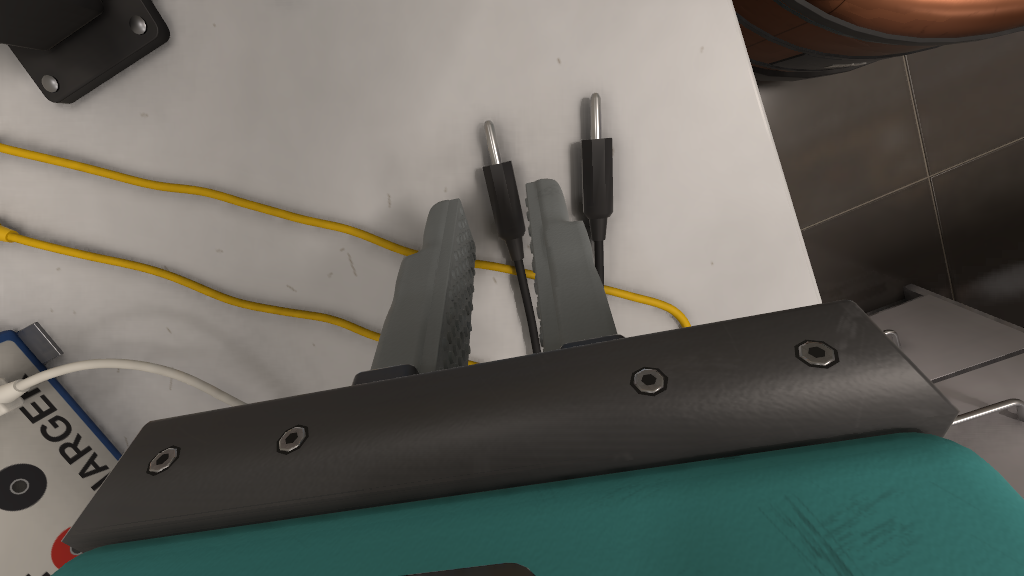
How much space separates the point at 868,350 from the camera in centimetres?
5.6

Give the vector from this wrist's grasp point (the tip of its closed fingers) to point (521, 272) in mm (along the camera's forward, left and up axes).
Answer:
(34, -8, -17)

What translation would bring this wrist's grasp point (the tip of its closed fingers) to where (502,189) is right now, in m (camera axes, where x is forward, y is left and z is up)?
(0.021, -0.001, 0.013)

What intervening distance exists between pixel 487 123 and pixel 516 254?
0.165ft

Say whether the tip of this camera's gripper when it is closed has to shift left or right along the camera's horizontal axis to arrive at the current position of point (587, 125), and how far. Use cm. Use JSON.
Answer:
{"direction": "right", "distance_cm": 3.3}

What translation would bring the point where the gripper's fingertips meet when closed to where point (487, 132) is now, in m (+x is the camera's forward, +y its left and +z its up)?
(0.018, 0.005, 0.034)

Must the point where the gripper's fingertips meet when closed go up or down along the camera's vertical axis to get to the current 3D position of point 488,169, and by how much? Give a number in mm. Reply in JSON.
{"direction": "up", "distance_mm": 21}

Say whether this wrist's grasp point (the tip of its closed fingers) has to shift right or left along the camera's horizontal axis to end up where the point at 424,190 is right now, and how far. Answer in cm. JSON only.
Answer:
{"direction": "left", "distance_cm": 3.1}

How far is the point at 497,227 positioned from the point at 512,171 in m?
0.022

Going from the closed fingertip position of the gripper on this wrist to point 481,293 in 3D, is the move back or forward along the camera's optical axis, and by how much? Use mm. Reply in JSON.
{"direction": "forward", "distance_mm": 46}

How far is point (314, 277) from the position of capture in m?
0.199

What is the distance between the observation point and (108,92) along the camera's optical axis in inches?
7.02

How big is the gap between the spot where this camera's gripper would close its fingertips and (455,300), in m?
0.046

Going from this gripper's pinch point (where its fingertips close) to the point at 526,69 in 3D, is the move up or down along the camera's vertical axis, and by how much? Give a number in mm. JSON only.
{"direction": "up", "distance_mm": 57}

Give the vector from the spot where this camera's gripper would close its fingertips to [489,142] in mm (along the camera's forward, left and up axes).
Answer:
(20, 4, 31)

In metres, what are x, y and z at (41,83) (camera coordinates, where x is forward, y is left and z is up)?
(0.173, 0.178, 0.077)

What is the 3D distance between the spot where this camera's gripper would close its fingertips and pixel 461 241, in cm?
2.2

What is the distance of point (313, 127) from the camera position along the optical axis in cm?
17.9

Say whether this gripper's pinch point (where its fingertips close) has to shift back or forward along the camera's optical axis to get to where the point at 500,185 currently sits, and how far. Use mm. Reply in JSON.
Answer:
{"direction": "forward", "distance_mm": 20}
